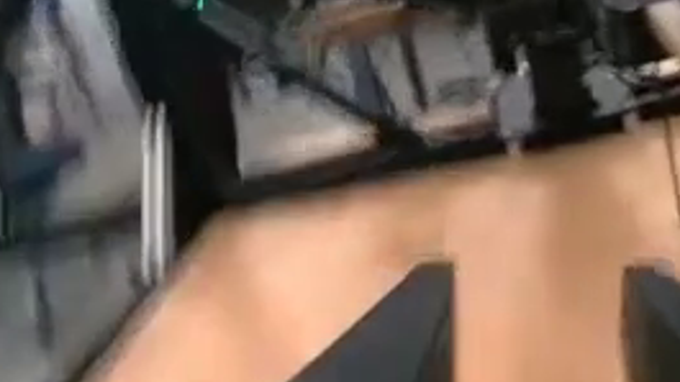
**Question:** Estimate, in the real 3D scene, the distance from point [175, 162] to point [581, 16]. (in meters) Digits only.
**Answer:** 0.401

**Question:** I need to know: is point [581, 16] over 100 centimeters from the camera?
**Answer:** no

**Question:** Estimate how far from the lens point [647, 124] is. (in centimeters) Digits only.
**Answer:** 70.6

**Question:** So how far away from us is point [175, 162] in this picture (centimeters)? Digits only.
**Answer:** 81.5

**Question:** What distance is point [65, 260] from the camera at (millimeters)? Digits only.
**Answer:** 829

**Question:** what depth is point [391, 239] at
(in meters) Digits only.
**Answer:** 0.641

